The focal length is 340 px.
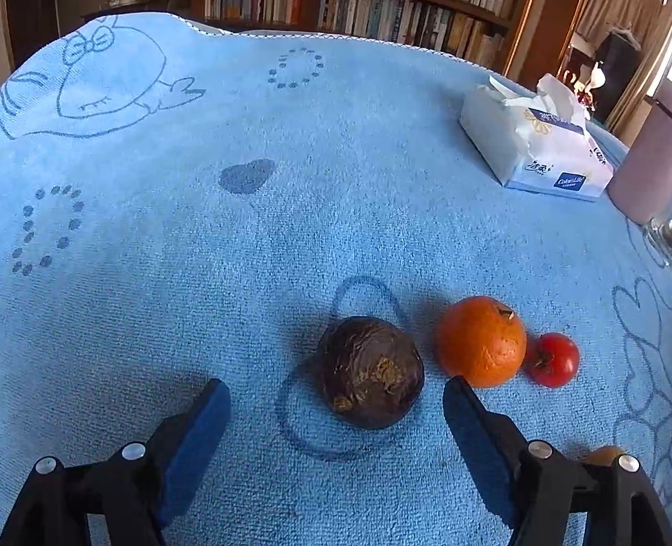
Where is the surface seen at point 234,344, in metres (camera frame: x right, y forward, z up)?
(-0.040, 0.128, -0.028)

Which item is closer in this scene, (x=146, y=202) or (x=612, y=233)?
(x=146, y=202)

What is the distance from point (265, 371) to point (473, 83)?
35.2 cm

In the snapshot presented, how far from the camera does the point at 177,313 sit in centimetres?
13.2

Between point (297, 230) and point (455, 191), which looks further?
point (455, 191)

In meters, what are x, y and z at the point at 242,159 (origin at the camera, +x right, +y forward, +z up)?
(-0.057, 0.195, 0.070)

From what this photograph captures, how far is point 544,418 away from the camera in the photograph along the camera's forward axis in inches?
4.92

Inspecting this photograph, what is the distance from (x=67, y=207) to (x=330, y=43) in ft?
0.96

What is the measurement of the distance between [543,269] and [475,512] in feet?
0.47

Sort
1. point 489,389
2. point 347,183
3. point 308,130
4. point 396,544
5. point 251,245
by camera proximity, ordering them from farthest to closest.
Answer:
point 308,130 > point 347,183 > point 251,245 > point 489,389 > point 396,544

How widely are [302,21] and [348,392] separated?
1580mm

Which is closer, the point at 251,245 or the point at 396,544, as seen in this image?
the point at 396,544

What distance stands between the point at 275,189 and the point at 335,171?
1.54 inches

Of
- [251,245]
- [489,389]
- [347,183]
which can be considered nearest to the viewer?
[489,389]

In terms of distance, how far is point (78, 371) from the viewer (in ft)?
0.35

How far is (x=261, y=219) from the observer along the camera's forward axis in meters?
0.17

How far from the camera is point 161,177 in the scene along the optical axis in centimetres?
17.7

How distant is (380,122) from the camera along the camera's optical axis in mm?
242

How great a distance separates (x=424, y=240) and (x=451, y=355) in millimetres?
71

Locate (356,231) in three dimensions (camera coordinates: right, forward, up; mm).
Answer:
(10, 170, 21)

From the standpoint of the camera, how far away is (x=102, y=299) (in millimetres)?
128

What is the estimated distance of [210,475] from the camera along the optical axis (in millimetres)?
98

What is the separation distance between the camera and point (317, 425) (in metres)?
0.11
